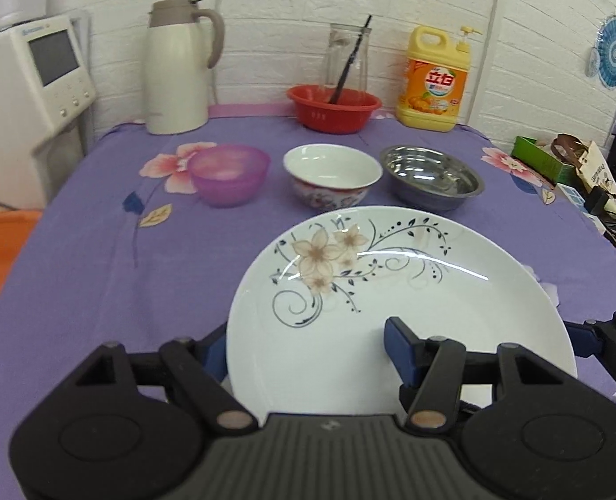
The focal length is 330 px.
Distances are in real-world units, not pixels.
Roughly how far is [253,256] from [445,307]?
19.0 cm

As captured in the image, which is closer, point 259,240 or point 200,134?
point 259,240

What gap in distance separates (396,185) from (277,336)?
29.3 centimetres

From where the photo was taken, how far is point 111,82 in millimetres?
554

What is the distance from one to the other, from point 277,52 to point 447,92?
1.222 ft

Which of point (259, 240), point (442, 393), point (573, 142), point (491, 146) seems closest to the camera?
point (442, 393)

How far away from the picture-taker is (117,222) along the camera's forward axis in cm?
33.1

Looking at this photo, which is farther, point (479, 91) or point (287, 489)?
point (479, 91)

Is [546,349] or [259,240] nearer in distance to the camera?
[546,349]

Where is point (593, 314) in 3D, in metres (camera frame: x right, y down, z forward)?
(0.322, 0.076, 0.268)

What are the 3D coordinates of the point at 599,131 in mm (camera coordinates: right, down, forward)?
(1151, -473, 868)

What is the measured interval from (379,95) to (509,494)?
31.31 inches

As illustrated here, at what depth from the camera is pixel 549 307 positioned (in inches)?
5.67

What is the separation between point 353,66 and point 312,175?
10.90 inches

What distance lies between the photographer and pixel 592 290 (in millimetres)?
298

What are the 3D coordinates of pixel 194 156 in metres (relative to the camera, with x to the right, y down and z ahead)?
(-0.139, -0.111, 0.372)

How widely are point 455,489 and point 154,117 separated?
632 millimetres

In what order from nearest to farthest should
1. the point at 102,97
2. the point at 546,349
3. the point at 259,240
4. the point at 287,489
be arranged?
the point at 287,489 → the point at 546,349 → the point at 259,240 → the point at 102,97

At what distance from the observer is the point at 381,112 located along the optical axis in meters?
0.70

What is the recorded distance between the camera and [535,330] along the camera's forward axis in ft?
0.48

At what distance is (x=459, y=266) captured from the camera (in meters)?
0.18

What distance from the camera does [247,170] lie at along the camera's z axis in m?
0.40

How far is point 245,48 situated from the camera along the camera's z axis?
0.59 m
